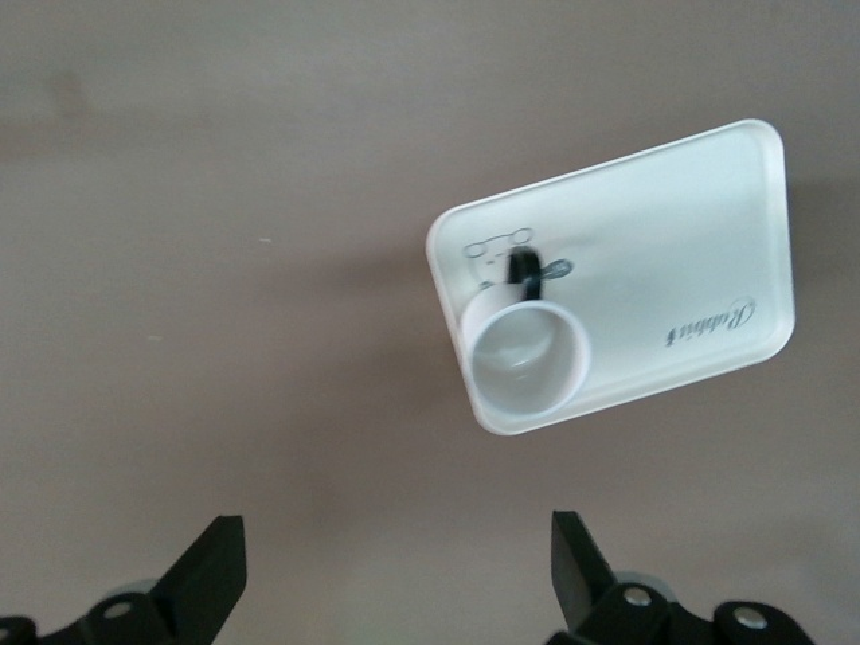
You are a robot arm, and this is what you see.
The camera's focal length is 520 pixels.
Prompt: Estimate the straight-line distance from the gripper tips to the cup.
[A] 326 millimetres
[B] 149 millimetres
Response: A

